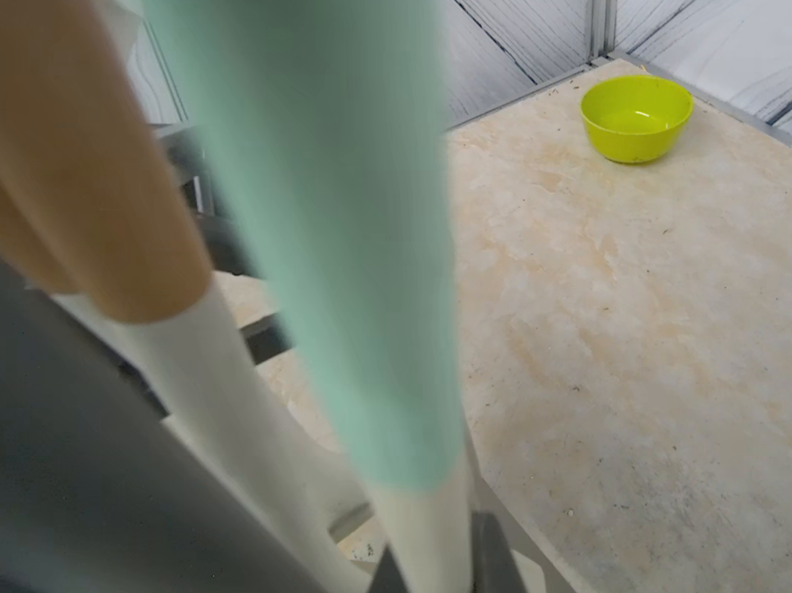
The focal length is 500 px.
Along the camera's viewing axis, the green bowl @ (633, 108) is 22.2 in out.
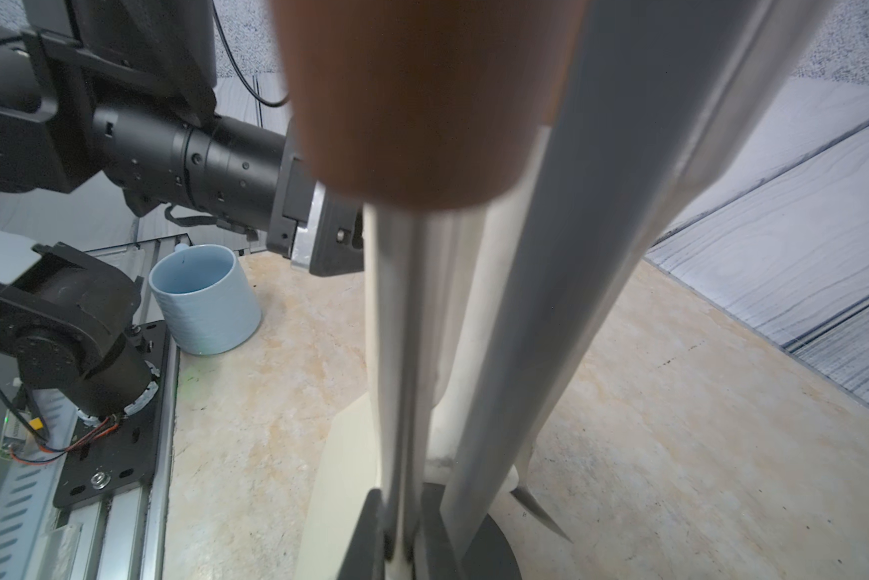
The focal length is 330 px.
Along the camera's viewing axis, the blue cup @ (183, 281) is 15.7 in out.
